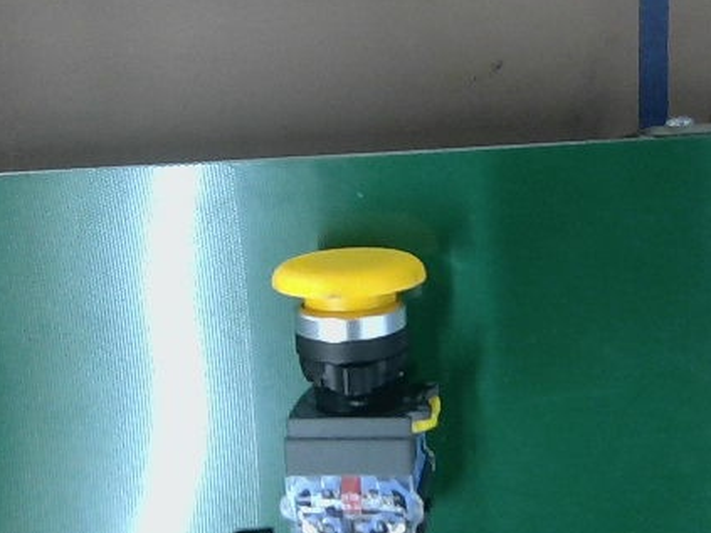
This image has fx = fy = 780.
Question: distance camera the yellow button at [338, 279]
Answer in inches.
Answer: 7.9 inches

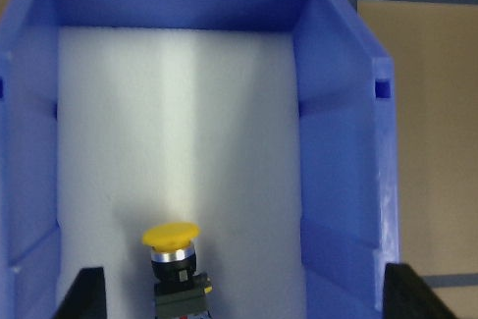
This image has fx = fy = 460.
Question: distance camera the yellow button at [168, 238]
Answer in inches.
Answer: 11.2 inches

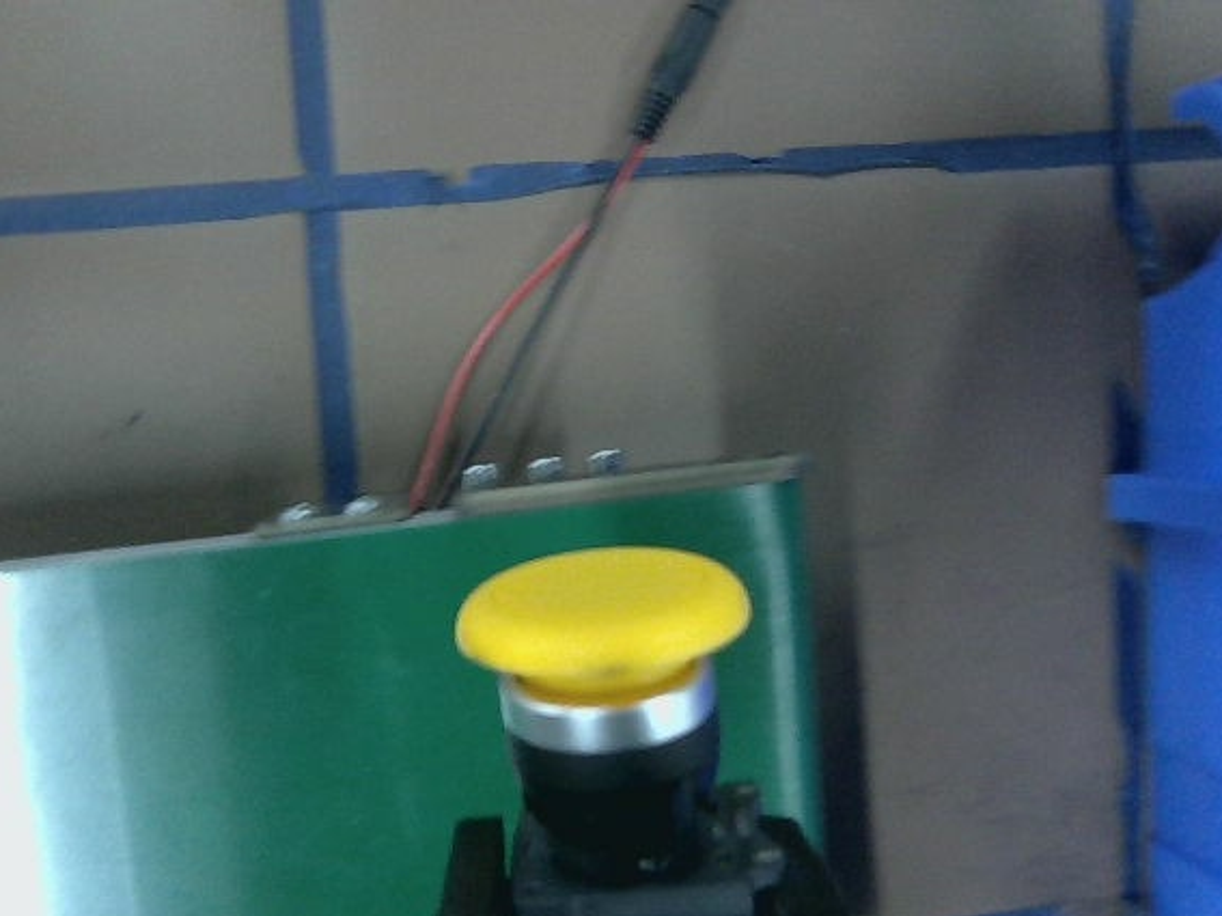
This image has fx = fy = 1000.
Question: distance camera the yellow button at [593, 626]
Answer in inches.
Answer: 5.3 inches

